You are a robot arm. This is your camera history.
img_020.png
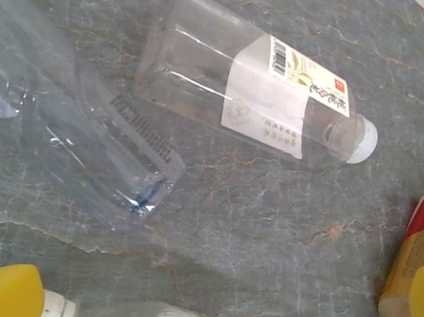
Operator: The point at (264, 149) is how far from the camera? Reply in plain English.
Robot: The picture puts the point at (264, 149) at a depth of 29 cm.
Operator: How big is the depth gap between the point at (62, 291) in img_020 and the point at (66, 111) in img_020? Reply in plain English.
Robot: Relative to the point at (66, 111) in img_020, the point at (62, 291) in img_020 is further back by 3 cm.
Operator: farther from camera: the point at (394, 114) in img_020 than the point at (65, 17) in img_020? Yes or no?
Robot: Yes.
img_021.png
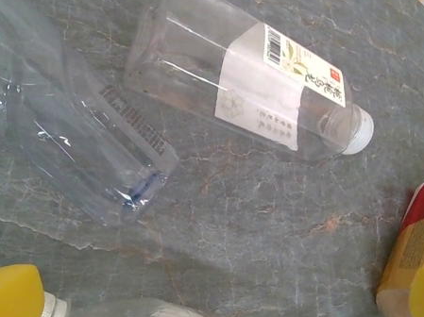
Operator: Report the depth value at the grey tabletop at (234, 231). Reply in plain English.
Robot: The distance between the camera and the grey tabletop at (234, 231) comes out to 26 cm.
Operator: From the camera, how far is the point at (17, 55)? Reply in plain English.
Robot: Seen from the camera, the point at (17, 55) lies at a depth of 16 cm.
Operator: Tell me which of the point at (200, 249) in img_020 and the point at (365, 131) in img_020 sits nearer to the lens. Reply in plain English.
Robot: Comparing how far the point at (200, 249) in img_020 and the point at (365, 131) in img_020 are from the camera, the nearer is the point at (200, 249) in img_020.
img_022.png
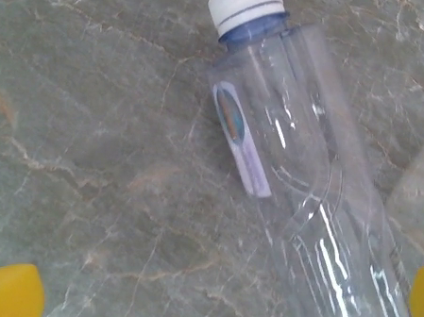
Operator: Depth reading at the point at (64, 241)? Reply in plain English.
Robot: The distance from the camera to the point at (64, 241) is 17 cm.
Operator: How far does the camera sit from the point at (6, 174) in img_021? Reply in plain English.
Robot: The camera sees the point at (6, 174) in img_021 at a depth of 19 cm.
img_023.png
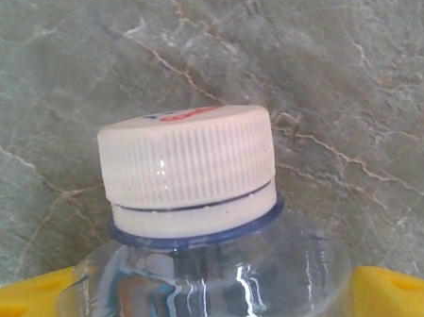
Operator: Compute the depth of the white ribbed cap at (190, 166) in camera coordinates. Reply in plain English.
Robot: Measured from the camera, the white ribbed cap at (190, 166) is 7 cm away.
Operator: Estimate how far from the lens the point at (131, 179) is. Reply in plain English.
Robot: The range from the camera to the point at (131, 179) is 7 cm.
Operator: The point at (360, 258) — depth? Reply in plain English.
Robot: The depth of the point at (360, 258) is 11 cm.
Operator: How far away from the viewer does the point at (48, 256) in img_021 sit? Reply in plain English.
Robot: The camera depth at the point at (48, 256) in img_021 is 19 cm.
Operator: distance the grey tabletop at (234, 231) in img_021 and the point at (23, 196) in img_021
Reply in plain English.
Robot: The point at (23, 196) in img_021 lies at a distance from the grey tabletop at (234, 231) in img_021 of about 13 cm.
